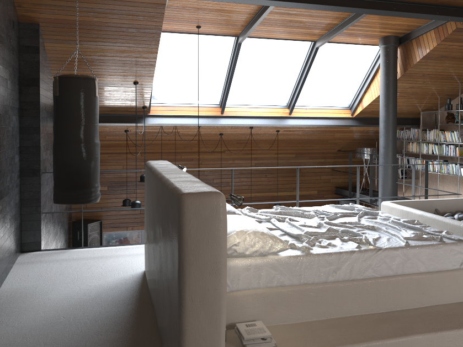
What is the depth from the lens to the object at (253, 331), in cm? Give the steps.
Edge pixels: (239, 333), (268, 329)
Actual span parallel to the image plane ≈ 17.1 cm
Span in pixels = √((268 - 239)² + (333 - 329)²) = 29 px
Focal length ≈ 490 px
Depth = focal length · actual span / span in pixels = 490 · 17.1 / 29 = 288.9 cm
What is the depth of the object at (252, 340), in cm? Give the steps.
Edge pixels: (235, 330), (272, 338)
Actual span parallel to the image plane ≈ 22.3 cm
Span in pixels = √((272 - 235)² + (338 - 330)²) = 38 px
Depth = focal length · actual span / span in pixels = 490 · 22.3 / 38 = 287.6 cm
